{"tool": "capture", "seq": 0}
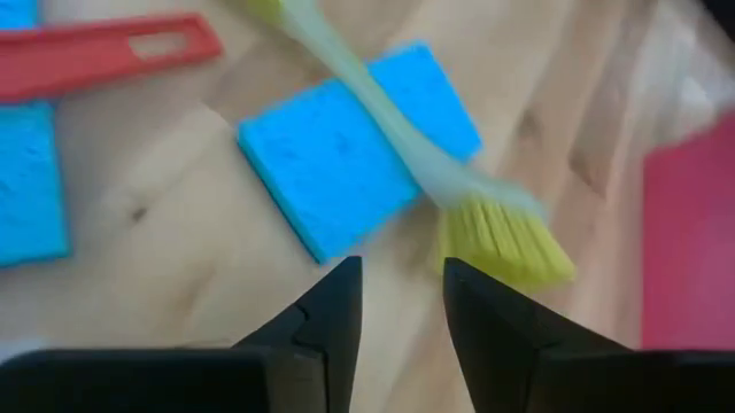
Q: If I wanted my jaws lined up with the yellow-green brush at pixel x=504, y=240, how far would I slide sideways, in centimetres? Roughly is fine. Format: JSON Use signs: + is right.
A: {"right_cm": 6}
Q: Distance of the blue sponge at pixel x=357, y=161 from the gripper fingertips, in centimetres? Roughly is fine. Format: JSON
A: {"estimate_cm": 8}
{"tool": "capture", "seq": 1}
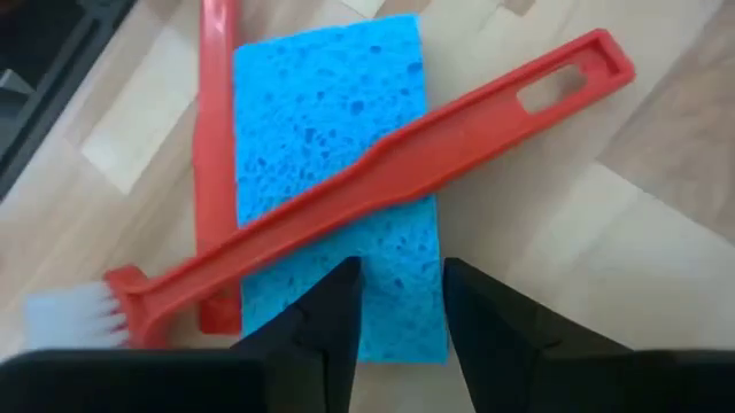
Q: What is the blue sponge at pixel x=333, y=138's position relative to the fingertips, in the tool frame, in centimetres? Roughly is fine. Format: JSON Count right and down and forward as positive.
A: {"right_cm": -2, "down_cm": -4, "forward_cm": 2}
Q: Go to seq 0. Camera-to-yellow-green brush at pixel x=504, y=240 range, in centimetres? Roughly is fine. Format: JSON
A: {"estimate_cm": 18}
